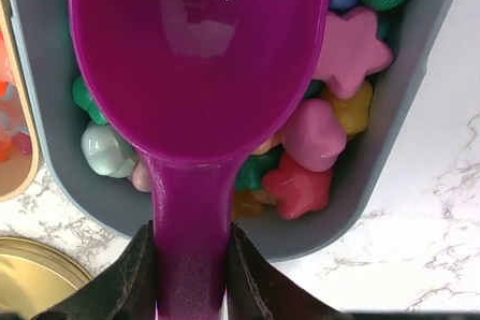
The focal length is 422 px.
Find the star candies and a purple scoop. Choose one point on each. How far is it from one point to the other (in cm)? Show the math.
Star candies: at (346, 53), depth ~ 10.8 cm
Purple scoop: at (201, 38), depth ~ 10.8 cm
Offset in the image plane ~ 3.7 cm
Depth offset = 10.8 - 10.8 = 0.0 cm
Distance = sqrt(offset in the image plane**2 + depth offset**2) = sqrt(3.7**2 + 0.0**2) = 3.7 cm
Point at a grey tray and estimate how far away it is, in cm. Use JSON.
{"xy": [385, 143], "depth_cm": 11.2}
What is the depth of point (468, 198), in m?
0.170
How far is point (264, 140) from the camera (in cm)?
10.6
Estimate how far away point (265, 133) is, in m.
0.105
